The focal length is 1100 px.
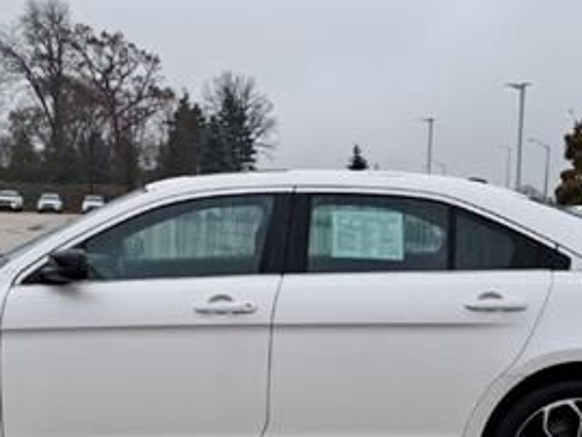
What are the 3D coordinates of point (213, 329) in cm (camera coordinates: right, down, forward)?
(-33, 48, 467)

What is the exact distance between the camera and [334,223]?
16.0 feet

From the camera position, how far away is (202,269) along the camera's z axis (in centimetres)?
483

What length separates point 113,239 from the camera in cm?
488

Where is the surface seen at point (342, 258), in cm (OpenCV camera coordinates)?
(23, 18, 484)

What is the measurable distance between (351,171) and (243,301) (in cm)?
87

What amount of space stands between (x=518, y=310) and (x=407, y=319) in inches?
18.6

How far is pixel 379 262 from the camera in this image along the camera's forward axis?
4837mm

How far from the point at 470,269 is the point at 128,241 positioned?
1507mm

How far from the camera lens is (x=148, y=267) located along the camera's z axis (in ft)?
15.9

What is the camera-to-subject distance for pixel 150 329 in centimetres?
466

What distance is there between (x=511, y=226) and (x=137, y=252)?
1.66m

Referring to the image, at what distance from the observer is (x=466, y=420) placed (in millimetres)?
4695

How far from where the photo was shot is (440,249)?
4868 millimetres

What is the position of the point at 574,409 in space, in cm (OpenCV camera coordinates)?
(122, 82, 471)

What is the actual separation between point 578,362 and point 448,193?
933 mm

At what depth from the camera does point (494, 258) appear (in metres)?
4.86
